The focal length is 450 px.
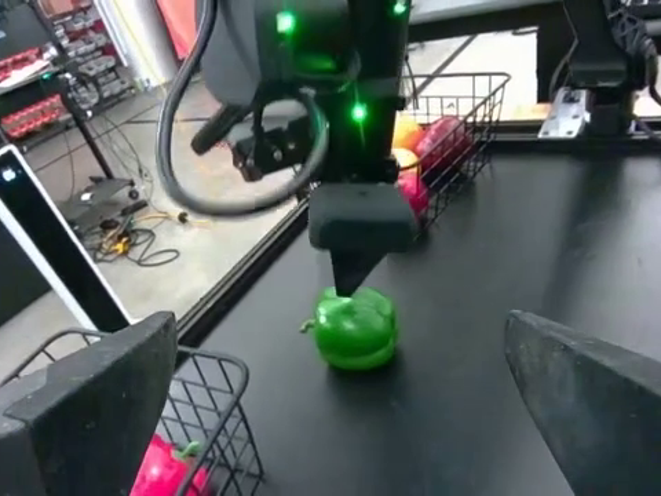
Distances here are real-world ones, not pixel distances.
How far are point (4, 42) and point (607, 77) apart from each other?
2892mm

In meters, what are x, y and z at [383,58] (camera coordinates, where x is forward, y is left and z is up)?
(0.265, -0.031, 0.111)

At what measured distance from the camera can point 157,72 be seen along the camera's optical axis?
5.393 metres

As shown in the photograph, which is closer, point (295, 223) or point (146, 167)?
point (295, 223)

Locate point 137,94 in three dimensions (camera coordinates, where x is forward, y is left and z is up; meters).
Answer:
(5.430, 2.427, 1.923)

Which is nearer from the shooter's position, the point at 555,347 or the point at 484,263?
the point at 555,347

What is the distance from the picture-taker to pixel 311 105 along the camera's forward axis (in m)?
0.258

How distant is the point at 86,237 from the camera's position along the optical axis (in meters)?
2.787

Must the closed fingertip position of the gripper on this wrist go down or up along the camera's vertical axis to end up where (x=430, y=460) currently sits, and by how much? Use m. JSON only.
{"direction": "down", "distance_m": 0.142}

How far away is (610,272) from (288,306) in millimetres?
337

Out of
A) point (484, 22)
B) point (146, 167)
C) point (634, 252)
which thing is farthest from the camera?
point (146, 167)

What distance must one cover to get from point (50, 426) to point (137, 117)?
507.4 centimetres

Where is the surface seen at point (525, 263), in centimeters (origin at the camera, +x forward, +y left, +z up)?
(49.1, -20.8, -1.7)

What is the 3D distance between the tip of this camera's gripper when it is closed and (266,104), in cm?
15.9

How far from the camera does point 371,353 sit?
39.8 cm

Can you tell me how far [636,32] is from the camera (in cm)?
53.8

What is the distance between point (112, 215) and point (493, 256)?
294.6 centimetres

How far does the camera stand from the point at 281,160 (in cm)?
28.8

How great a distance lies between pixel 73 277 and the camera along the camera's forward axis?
1.508 metres

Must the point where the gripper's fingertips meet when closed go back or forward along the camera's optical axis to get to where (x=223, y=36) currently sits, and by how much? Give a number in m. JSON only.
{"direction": "forward", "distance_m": 0.106}

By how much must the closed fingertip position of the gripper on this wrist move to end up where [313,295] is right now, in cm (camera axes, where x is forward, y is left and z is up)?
(42.5, 2.5, -3.7)

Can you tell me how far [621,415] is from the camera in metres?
0.075

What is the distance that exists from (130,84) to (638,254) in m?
6.025

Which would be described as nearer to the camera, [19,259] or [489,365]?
[489,365]

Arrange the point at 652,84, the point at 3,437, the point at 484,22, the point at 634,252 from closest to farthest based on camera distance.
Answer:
the point at 3,437
the point at 634,252
the point at 652,84
the point at 484,22

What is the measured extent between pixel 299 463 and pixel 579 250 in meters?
0.361

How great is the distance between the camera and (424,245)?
557mm
